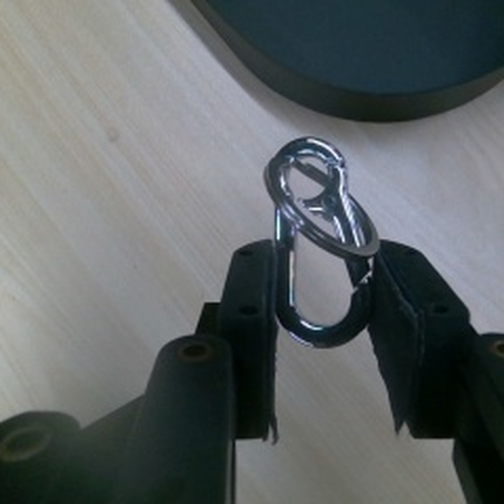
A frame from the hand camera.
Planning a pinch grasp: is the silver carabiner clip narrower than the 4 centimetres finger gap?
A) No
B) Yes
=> B
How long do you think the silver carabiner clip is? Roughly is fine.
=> 5 centimetres
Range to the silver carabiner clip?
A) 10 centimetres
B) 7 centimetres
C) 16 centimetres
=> A
